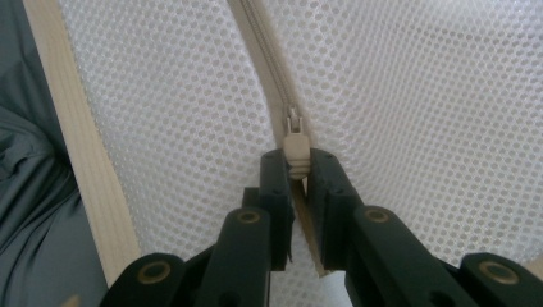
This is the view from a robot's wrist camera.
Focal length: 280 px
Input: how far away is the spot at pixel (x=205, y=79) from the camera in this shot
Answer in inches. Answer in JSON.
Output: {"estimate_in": 3.9}
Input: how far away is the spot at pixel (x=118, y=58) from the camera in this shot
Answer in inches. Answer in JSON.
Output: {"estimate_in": 5.2}
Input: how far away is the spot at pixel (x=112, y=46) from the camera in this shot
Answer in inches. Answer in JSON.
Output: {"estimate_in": 5.2}
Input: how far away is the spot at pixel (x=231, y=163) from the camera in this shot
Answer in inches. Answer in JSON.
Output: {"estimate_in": 3.9}
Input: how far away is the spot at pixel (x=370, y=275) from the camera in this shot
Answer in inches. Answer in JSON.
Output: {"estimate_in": 2.4}
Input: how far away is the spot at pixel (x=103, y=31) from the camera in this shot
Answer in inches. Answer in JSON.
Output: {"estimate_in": 5.3}
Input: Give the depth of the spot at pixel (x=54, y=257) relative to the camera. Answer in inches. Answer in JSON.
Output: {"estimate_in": 7.9}
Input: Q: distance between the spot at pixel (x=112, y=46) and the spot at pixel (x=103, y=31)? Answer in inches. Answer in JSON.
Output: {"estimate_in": 0.4}
